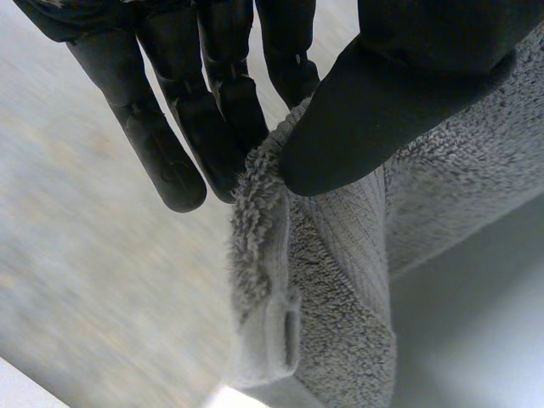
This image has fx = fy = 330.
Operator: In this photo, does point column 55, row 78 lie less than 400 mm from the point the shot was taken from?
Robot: no
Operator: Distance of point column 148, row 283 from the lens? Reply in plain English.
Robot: Its depth is about 533 mm.
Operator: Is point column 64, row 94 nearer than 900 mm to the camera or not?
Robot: yes
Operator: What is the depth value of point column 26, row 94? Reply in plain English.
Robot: The depth is 507 mm.
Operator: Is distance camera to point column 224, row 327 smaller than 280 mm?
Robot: no
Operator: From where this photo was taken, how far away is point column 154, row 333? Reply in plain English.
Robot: The camera is 530 mm from point column 154, row 333.
